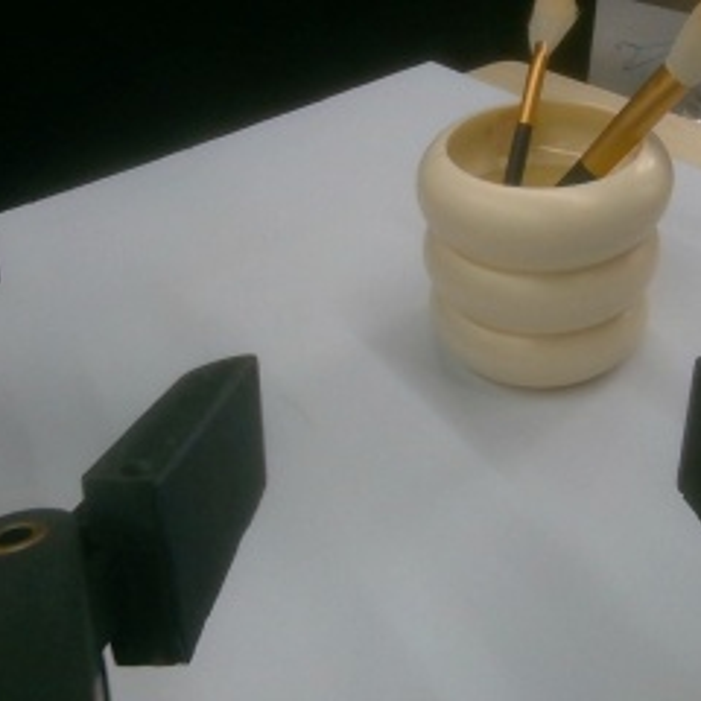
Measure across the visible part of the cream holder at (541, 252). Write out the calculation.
Real span ≈ 12.9 cm
Edge pixels: (544, 103), (544, 387)
Apparent span = 387 - 103 = 284 px
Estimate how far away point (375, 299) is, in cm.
35.2
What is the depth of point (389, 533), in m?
0.246
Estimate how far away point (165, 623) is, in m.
0.067
